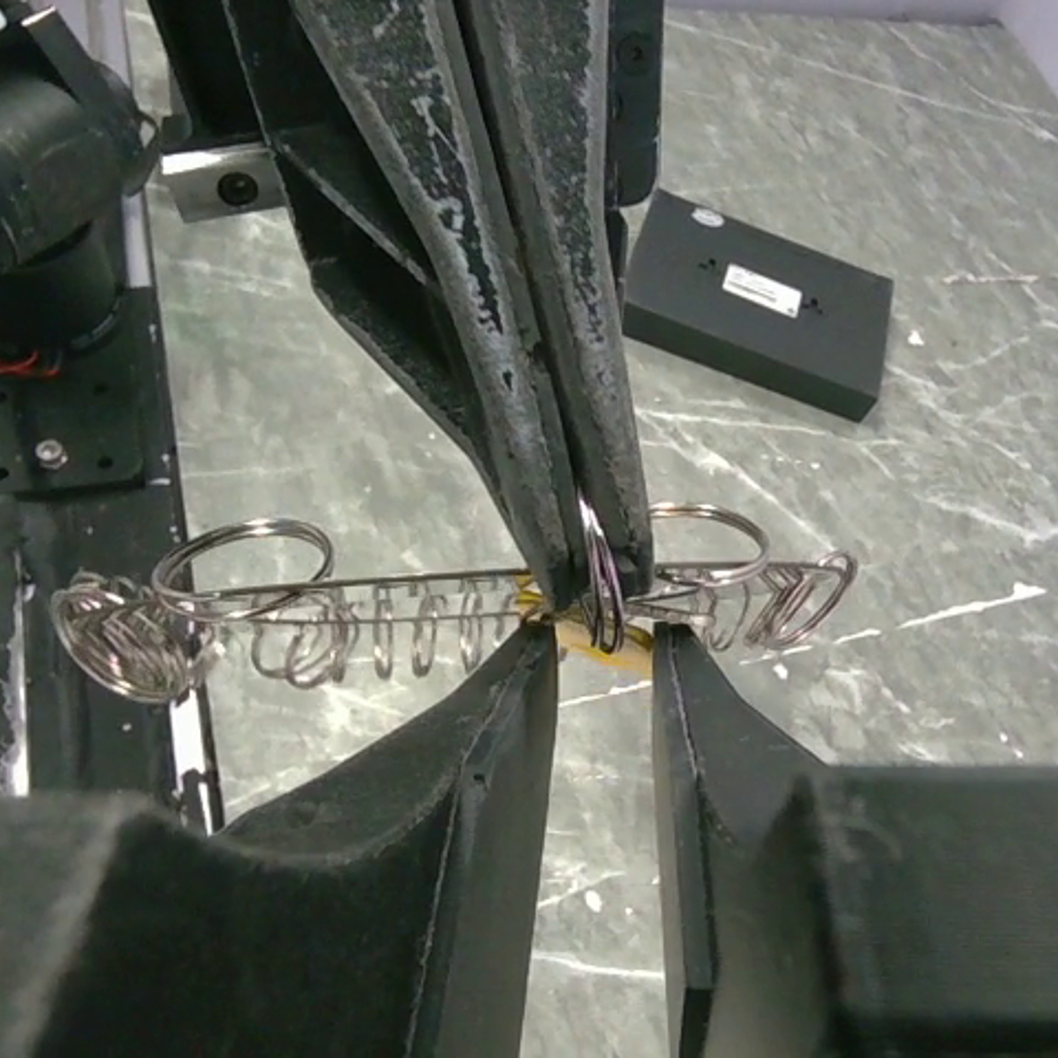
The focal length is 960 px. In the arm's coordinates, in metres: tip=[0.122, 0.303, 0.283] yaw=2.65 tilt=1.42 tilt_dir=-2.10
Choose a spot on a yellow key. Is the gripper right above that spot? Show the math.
Yellow key: pixel (607, 642)
Spot straight below the gripper: (462, 921)
Gap right in the image ≈ -0.004 m
Gap up in the image ≈ -0.009 m (measured in the arm's xy plane; from this camera angle, the point appears above the landing spot)
Image right, in the arm's axes = (cos(yaw), sin(yaw)) = (cos(2.65), sin(2.65)) = (-0.882, 0.472)
Image up, in the arm's axes = (-sin(yaw), cos(yaw)) = (-0.472, -0.882)
Move = gap right × image right + gap up × image up = -0.004 × (-0.882, 0.472) + (-0.009) × (-0.472, -0.882) = (0.008, 0.006) m
Goal = tip + move = (0.122, 0.303) + (0.008, 0.006) = (0.130, 0.309) m
Distance to move = √(0.008² + 0.006²) = 0.010 m
Lined up (within 0.02 m)? 0.010 < 0.02, so yes
